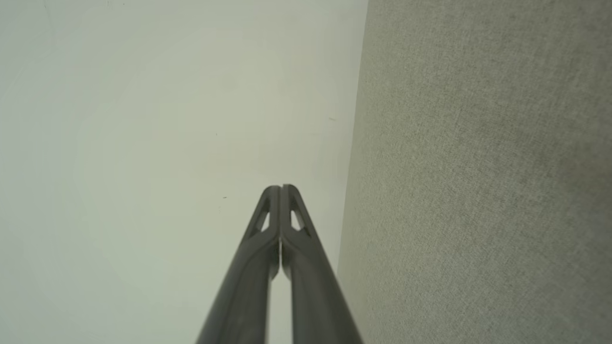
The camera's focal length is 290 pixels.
[INFO] depth to the surface at (551, 37): 13.7 cm
[INFO] camera range to the surface at (521, 83): 15.4 cm
[INFO] the surface at (604, 293) distance to camera: 11.7 cm
[INFO] the surface at (564, 79) distance from viewpoint: 13.2 cm
[INFO] the surface at (579, 300) distance to camera: 12.6 cm
[INFO] the surface at (605, 154) camera distance: 11.6 cm
[INFO] depth to the surface at (562, 125): 13.4 cm
